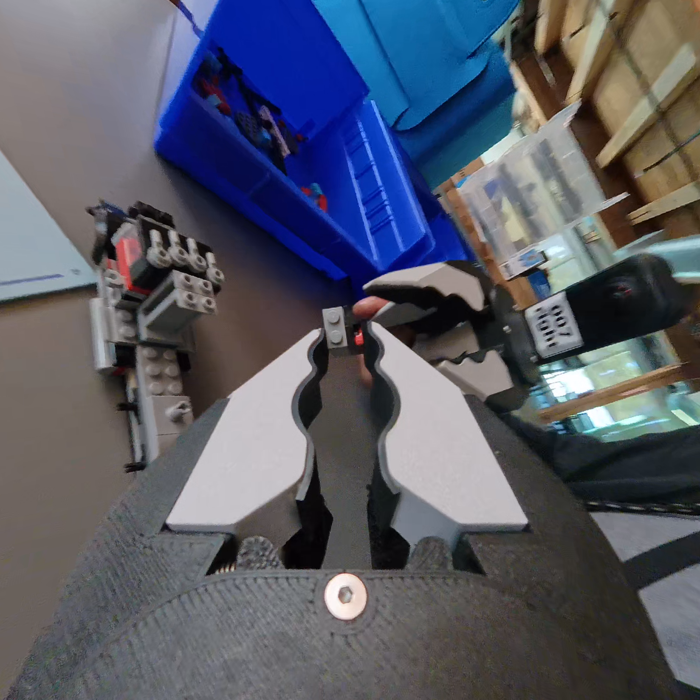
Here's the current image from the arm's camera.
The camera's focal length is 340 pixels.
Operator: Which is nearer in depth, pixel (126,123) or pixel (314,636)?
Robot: pixel (314,636)
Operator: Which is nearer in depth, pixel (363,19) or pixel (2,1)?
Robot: pixel (2,1)
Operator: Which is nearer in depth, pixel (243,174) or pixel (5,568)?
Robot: pixel (5,568)
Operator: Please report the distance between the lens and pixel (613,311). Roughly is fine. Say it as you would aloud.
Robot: twenty-one centimetres
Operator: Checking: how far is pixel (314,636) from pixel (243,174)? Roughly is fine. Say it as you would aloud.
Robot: twenty-five centimetres
